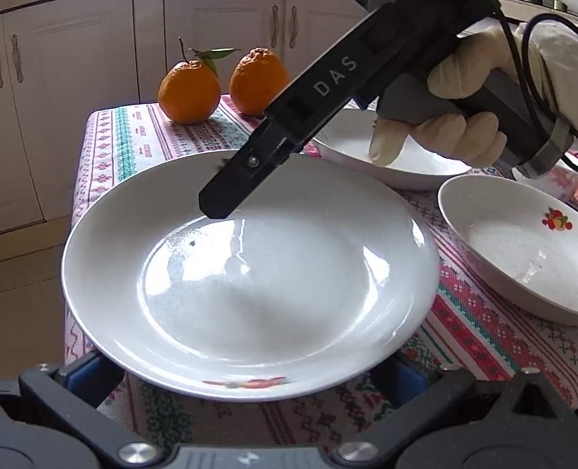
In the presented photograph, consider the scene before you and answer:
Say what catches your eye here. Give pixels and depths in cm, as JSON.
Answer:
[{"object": "large plate", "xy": [253, 269], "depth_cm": 19.1}]

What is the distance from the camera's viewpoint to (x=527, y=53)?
0.554 ft

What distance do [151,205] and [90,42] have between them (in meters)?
0.922

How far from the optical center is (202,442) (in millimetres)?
130

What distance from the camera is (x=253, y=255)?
7.85 inches

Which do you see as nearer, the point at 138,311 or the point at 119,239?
the point at 138,311

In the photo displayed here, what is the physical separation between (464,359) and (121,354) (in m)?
0.166

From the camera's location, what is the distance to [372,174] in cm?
30.8

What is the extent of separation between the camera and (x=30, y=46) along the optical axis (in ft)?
2.409

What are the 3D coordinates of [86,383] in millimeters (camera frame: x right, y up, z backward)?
(-60, -45, -94)

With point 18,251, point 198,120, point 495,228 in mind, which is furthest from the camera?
point 18,251

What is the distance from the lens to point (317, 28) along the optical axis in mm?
1125

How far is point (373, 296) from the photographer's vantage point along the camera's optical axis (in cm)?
17.3

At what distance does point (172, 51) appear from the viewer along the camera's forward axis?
958mm

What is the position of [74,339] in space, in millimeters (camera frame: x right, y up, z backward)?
(-109, -53, -163)

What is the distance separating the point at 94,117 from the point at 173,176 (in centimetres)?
35.9

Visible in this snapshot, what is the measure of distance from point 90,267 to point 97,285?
1.0 centimetres

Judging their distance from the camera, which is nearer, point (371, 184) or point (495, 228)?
point (371, 184)
